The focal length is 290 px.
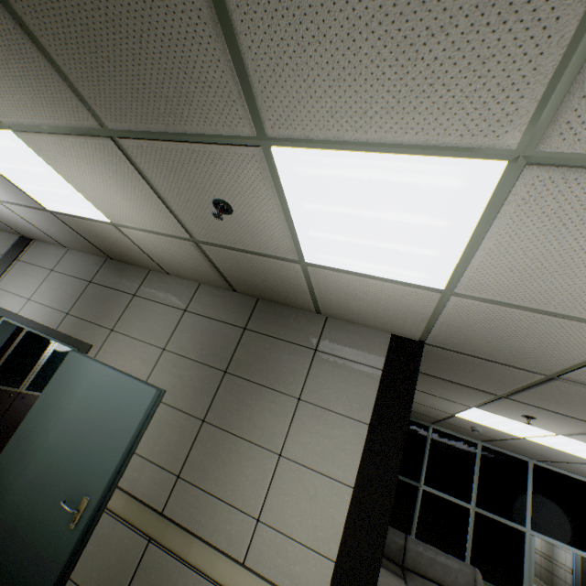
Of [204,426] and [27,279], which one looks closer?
[204,426]

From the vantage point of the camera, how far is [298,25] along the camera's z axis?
0.90m

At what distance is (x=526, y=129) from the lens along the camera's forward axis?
3.07 feet

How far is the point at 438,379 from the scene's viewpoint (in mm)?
3539

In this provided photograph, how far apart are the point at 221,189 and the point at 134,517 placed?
280cm

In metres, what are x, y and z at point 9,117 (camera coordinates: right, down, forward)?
(-1.84, -1.14, 1.90)

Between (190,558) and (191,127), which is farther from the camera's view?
(190,558)

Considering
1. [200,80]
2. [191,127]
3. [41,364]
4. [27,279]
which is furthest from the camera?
[41,364]

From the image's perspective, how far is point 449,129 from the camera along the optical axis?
39.6 inches

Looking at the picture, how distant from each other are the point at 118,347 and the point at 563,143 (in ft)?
13.0

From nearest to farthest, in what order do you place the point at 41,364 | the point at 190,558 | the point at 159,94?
the point at 159,94, the point at 190,558, the point at 41,364

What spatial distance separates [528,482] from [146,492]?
23.5ft

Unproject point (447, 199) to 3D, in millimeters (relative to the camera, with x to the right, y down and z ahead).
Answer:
(661, -402, 1255)

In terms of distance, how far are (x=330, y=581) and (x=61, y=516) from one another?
2.27 metres

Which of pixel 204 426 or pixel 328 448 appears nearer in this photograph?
pixel 328 448

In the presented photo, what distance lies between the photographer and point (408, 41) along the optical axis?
33.0 inches

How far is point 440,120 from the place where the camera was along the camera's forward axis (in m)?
0.99

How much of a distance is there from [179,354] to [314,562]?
218cm

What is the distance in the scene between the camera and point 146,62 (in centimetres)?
120

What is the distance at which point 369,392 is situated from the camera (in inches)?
103

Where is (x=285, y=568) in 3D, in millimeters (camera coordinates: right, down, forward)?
(-58, 2043, 2176)

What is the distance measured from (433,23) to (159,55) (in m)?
0.99

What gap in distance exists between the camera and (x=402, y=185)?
4.18 ft
